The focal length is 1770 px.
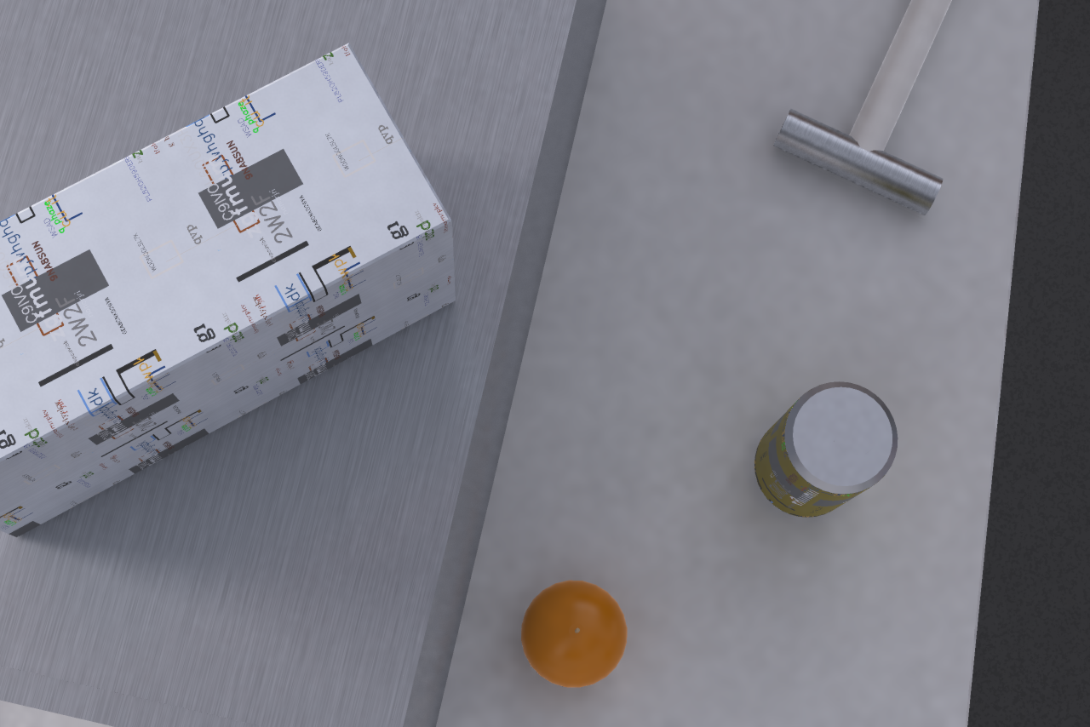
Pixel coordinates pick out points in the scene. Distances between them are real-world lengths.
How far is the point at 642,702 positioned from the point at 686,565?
3.56 inches

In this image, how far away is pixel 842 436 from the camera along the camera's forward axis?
40.20 inches

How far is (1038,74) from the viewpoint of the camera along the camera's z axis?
6.231 ft

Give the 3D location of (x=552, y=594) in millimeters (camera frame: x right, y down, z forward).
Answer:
(4, 140, 1069)

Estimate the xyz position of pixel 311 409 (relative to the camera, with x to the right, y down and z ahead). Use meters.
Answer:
(-0.081, 0.016, 0.615)

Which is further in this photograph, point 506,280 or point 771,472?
point 771,472

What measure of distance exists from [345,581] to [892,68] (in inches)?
27.44

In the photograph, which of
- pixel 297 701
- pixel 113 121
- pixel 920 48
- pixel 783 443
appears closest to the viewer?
pixel 297 701

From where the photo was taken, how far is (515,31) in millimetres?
647

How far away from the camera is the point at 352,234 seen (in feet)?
1.720

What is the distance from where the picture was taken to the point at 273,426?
0.614m

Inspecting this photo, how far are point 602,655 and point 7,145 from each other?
1.788 ft

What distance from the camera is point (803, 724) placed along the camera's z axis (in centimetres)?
110.7

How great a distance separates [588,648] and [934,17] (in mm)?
481

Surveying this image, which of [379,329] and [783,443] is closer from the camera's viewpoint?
[379,329]

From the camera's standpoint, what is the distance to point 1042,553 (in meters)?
1.794

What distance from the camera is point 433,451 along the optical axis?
0.614 metres
